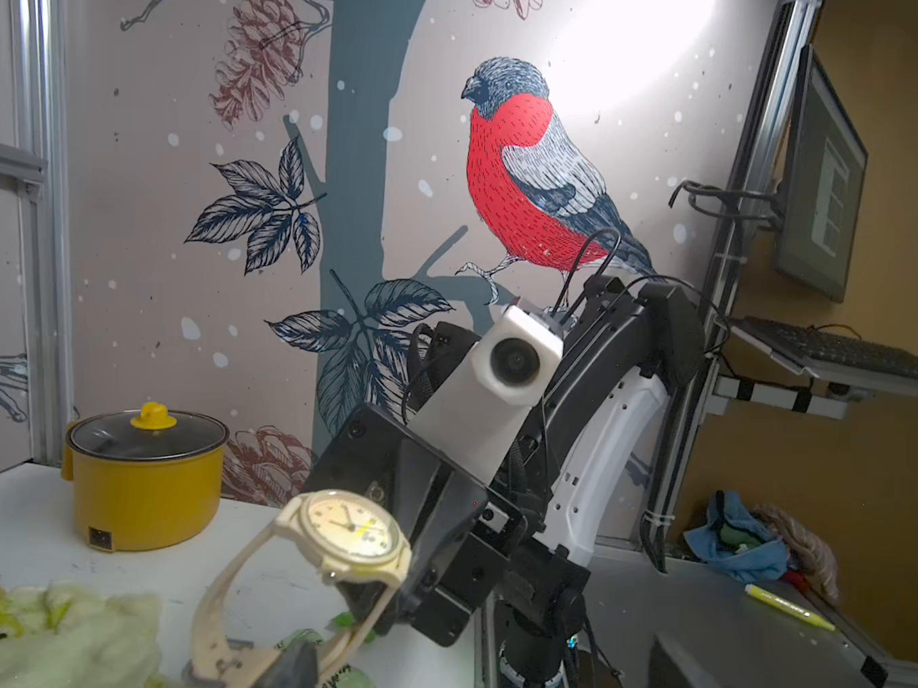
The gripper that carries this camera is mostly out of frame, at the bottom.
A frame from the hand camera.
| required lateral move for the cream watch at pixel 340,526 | Left. |
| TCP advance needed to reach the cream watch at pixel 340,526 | 3.9 cm. |
